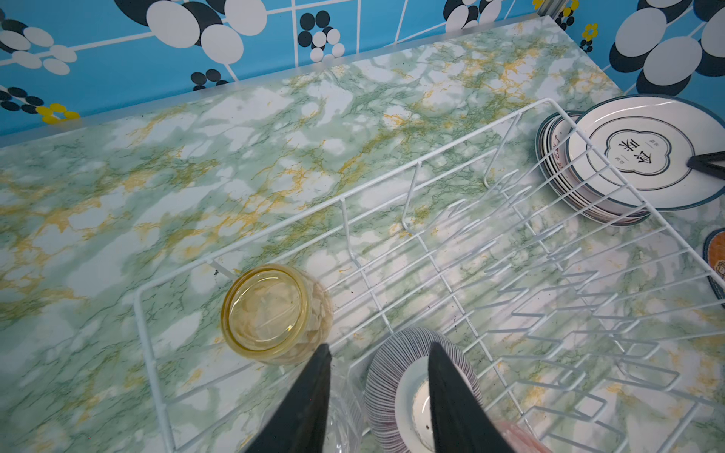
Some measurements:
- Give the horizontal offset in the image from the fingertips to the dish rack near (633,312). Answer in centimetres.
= right: 34.4
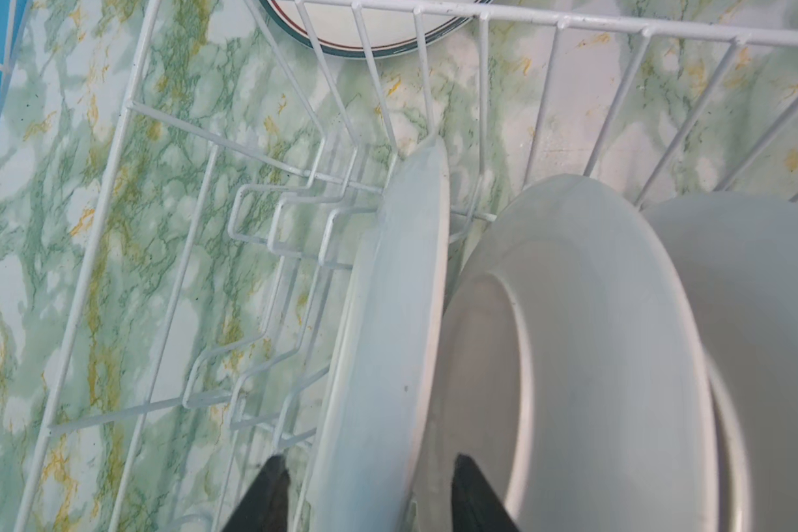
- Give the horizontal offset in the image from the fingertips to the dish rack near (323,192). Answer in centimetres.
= left: 2.5
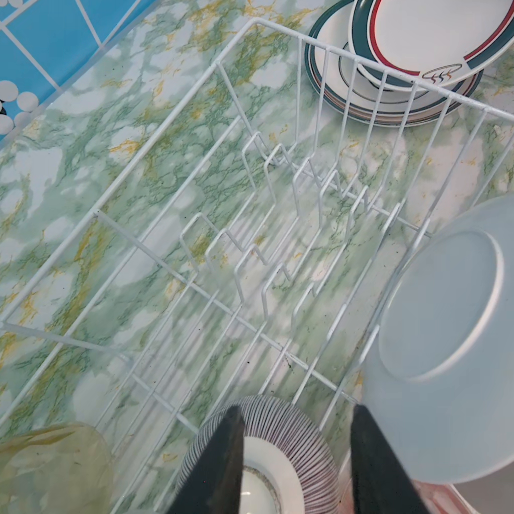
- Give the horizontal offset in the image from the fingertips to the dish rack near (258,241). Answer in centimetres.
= left: 3.2
